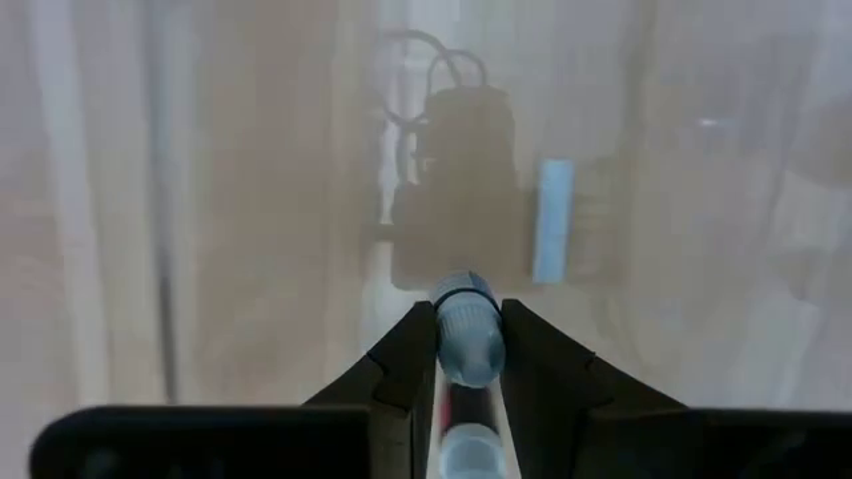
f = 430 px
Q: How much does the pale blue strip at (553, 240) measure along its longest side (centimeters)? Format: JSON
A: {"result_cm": 4.0}
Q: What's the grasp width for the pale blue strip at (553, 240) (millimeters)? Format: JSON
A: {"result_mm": 11}
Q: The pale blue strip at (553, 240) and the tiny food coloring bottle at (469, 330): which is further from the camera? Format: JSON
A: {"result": "pale blue strip"}
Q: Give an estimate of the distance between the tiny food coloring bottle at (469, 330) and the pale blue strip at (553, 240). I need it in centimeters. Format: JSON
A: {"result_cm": 6.0}
